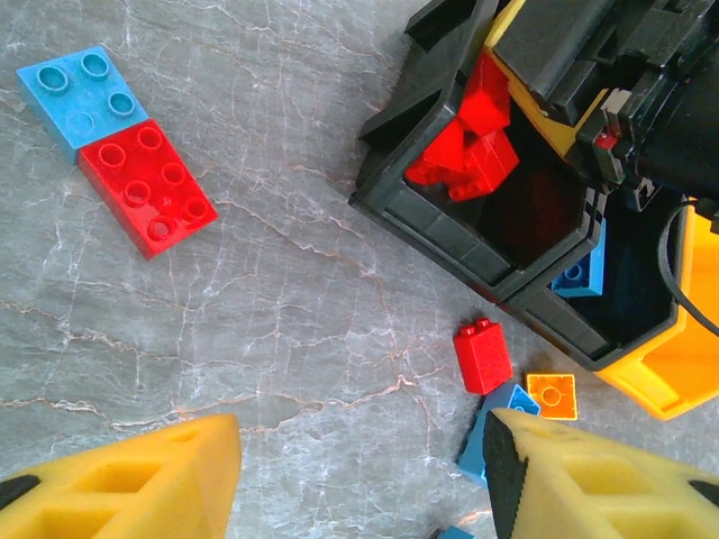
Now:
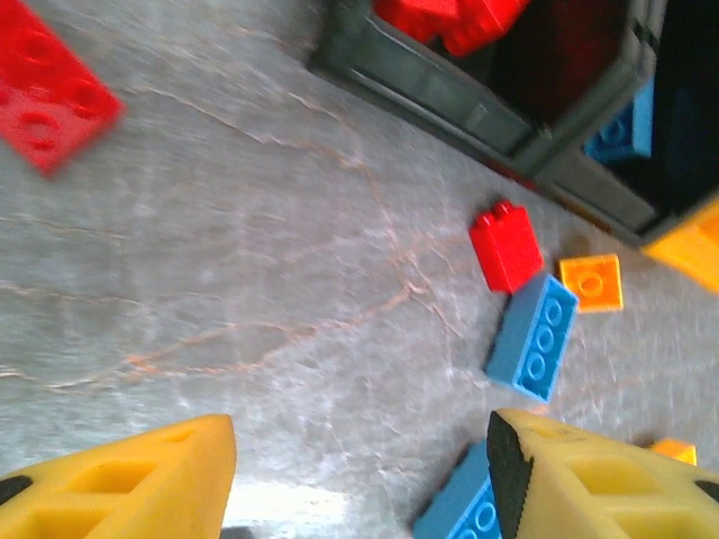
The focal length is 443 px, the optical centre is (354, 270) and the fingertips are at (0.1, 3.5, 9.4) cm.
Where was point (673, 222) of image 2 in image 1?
[620, 352]
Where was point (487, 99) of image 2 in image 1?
[477, 241]
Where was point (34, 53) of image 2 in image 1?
[170, 177]
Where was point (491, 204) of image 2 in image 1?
[473, 319]
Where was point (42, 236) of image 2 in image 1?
[134, 302]
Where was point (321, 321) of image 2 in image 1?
[328, 399]
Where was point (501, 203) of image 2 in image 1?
[481, 319]
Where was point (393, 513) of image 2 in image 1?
out of view
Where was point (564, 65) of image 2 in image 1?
[537, 223]
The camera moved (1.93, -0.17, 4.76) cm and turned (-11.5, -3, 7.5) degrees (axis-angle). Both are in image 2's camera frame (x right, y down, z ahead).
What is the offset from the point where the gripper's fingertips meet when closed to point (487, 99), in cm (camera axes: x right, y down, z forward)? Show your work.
Match in image 1: (477, 241)
Lens distortion: small
Corrected for the turn = (477, 241) rotated by (11.5, 3, -7.5) degrees = (496, 130)
Disparity in y = 130 − 99 = 31 px
Pixels from centre = 130 − 270 = -140 px
Depth = (focal length × move down − pixels from centre × move ahead) ÷ disparity = (443 × (-0.17) − (-140) × 4.76) ÷ 31 = (-75.31 − (-666.4)) ÷ 31 = 591.09 ÷ 31 = 19.1 cm
Right of the camera = (x − centre x) × depth ÷ focal length = (487 − 354) × 19.1 ÷ 443 = 5.7 cm
Down from the camera = (y − centre y) × depth ÷ focal length = (99 − 270) × 19.1 ÷ 443 = -7.4 cm
From the fingertips = (right, down, depth) − fingertips = (5.7, -7.4, 19.1) − (0.1, 3.5, 9.4) = (5.6, -10.9, 9.7) cm
Would closing now pinch that exact spot? no
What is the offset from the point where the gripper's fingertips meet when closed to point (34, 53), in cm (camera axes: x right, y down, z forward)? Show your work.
Match in image 1: (170, 177)
Lens distortion: small
Corrected for the turn = (170, 177) rotated by (11.5, 3, -7.5) degrees = (170, 107)
Disparity in x = 170 − 34 = 136 px
Pixels from centre = 170 − 354 = -184 px
Depth = (focal length × move right − pixels from centre × move ahead) ÷ disparity = (443 × 1.93 − (-184) × 4.76) ÷ 136 = (854.99 − (-875.84)) ÷ 136 = 1730.83 ÷ 136 = 12.7 cm
Right of the camera = (x − centre x) × depth ÷ focal length = (34 − 354) × 12.7 ÷ 443 = -9.2 cm
Down from the camera = (y − centre y) × depth ÷ focal length = (53 − 270) × 12.7 ÷ 443 = -6.2 cm
From the fingertips = (right, down, depth) − fingertips = (-9.2, -6.2, 12.7) − (0.1, 3.5, 9.4) = (-9.3, -9.7, 3.3) cm
Would closing now pinch that exact spot? no
